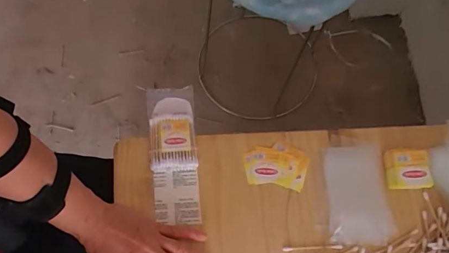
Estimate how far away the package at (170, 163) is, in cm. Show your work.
Endpoints: (168, 88), (179, 225)
True size ≈ 18.2 cm
Size in the image = √((179 − 168)² + (225 − 88)²) = 137 px
Focal length ≈ 380 px
Distance from the camera = focal length × true size / size in the image = 380 × 18.2 / 137 = 50.5 cm
